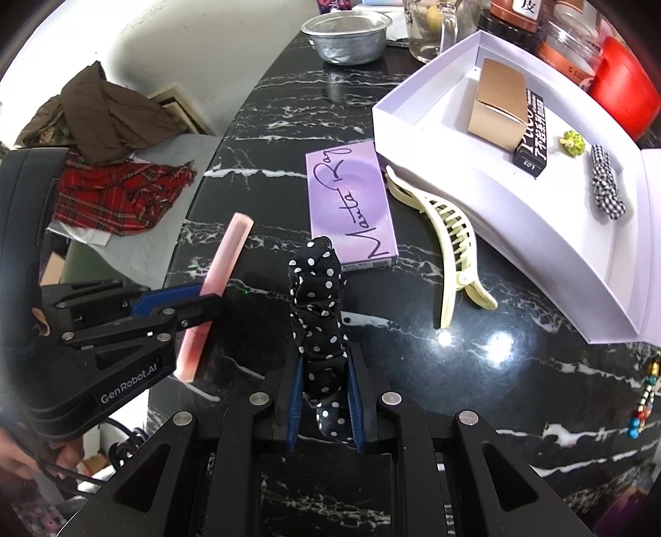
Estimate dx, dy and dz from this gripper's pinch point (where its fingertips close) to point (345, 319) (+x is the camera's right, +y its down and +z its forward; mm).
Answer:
(12, -13, 28)

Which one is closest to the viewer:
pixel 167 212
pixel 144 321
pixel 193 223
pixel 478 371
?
pixel 144 321

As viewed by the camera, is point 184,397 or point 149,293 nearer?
point 149,293

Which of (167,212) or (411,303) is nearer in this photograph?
(411,303)

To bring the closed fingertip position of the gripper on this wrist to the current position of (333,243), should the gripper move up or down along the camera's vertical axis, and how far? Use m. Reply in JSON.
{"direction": "up", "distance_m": 0.059}

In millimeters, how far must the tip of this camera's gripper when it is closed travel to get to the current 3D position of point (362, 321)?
35

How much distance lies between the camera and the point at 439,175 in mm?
131

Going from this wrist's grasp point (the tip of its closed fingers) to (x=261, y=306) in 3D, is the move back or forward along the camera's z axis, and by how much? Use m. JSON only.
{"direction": "forward", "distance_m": 0.041}

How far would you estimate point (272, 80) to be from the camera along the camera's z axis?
0.229 metres

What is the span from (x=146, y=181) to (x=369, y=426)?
792mm

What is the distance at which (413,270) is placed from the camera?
0.506ft

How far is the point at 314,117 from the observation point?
19.9 centimetres

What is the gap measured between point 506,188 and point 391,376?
12.4 cm

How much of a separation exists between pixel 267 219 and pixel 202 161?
0.590 m

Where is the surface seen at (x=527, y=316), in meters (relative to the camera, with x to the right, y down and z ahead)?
(0.136, 0.023, 0.131)

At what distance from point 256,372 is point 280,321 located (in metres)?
0.040

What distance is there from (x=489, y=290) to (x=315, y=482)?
175mm

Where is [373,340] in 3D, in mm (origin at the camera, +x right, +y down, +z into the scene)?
(29, 36, 151)

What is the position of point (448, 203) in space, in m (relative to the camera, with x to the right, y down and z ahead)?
(0.075, -0.048, 0.137)

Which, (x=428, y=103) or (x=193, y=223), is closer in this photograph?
(x=428, y=103)

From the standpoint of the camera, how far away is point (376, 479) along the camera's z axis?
0.129 metres

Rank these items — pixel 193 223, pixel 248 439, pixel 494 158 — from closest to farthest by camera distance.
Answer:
pixel 248 439, pixel 494 158, pixel 193 223

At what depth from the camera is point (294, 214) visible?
18.0 cm

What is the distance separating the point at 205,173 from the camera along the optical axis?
8.37 inches

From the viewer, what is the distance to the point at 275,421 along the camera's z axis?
0.069m

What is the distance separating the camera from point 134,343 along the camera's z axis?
0.289 ft

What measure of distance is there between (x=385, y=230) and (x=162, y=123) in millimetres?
773
